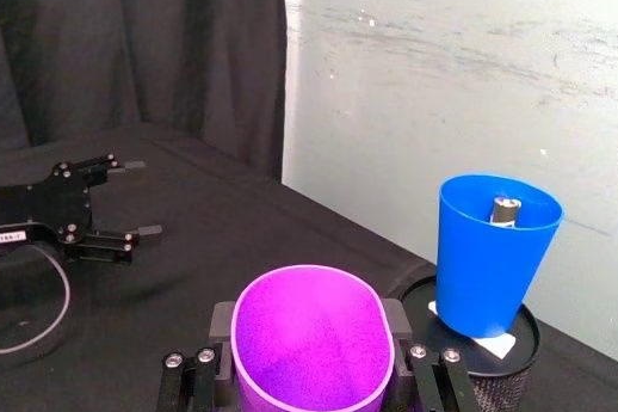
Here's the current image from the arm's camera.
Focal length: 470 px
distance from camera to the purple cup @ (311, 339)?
0.167 meters
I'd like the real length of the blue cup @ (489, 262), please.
0.093 meters
